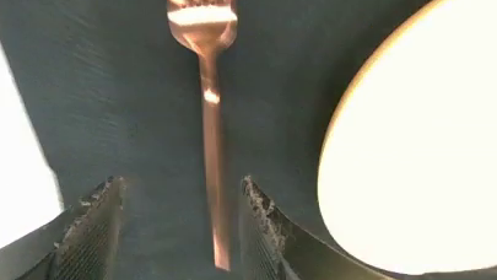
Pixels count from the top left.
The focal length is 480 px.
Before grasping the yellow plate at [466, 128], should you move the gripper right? yes
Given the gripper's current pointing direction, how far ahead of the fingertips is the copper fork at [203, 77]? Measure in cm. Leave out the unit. 8.4
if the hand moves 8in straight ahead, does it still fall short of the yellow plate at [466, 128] no
